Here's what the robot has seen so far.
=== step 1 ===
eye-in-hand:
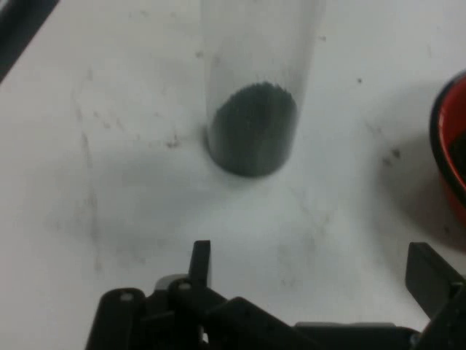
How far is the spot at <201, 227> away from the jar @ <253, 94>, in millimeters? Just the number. 98
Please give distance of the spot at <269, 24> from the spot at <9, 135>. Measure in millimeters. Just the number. 227
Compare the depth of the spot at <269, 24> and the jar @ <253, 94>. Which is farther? jar @ <253, 94>
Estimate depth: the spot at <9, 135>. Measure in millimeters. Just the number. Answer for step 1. 335
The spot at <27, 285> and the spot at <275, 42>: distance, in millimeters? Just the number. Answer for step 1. 206
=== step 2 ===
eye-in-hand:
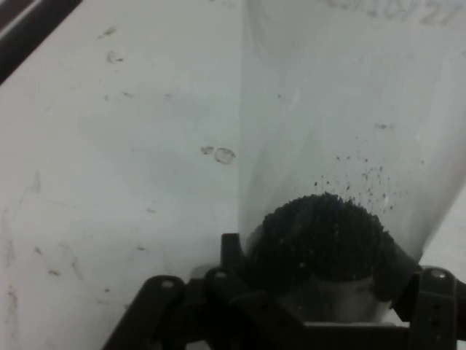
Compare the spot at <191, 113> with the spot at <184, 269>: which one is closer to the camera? spot at <184, 269>
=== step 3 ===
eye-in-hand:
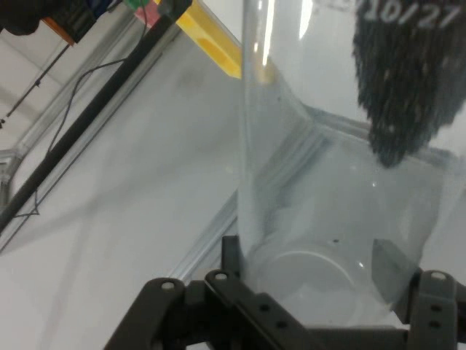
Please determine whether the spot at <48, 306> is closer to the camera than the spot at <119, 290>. No.
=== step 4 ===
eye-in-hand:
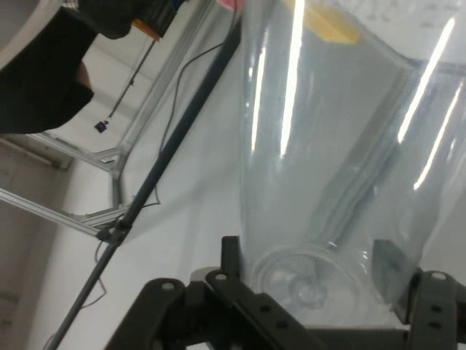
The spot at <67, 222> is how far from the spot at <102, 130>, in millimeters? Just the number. 3331
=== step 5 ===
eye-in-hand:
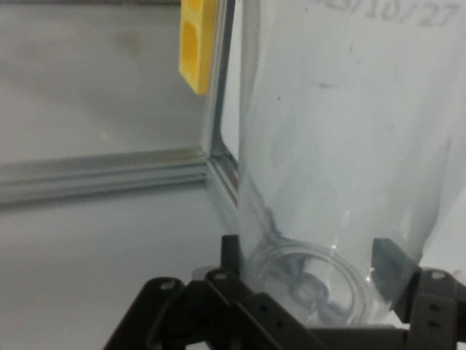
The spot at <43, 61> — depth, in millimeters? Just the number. 1446
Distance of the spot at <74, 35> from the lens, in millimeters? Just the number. 1672
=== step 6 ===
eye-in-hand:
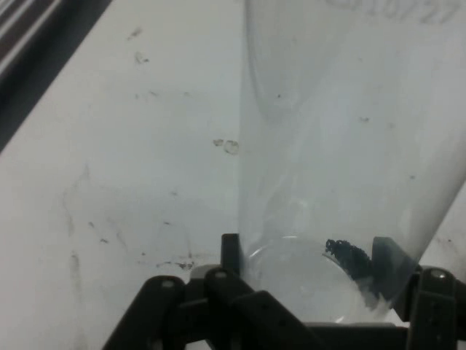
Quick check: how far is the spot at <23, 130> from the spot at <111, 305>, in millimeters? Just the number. 159
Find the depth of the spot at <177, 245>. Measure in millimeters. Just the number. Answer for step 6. 269
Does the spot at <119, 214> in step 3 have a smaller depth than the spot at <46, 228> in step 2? No.
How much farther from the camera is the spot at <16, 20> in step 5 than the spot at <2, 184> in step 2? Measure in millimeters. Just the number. 1571
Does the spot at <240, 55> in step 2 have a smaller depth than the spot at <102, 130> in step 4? Yes.
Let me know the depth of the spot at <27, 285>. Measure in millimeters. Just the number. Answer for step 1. 273
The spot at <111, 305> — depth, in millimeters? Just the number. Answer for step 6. 246
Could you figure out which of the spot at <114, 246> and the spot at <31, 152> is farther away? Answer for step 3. spot at <31, 152>
